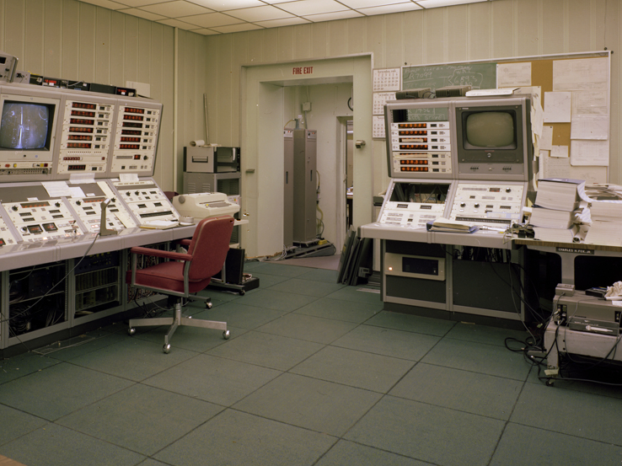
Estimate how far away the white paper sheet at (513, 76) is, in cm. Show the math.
Edges: (496, 74), (531, 74)
Actual span ≈ 32.1 cm
Apparent span = 531 - 496 = 35 px
Focal length ≈ 560 px
Distance from the camera = focal length · actual span / apparent span = 560 · 32.1 / 35 = 513.6 cm
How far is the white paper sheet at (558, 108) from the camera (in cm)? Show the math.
Edges: (557, 91), (557, 122)
Actual span ≈ 27.9 cm
Apparent span = 122 - 91 = 31 px
Distance from the camera = focal length · actual span / apparent span = 560 · 27.9 / 31 = 504.0 cm
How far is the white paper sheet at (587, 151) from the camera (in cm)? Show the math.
Edges: (570, 153), (609, 153)
Actual span ≈ 34.2 cm
Apparent span = 609 - 570 = 39 px
Distance from the camera = focal length · actual span / apparent span = 560 · 34.2 / 39 = 491.1 cm
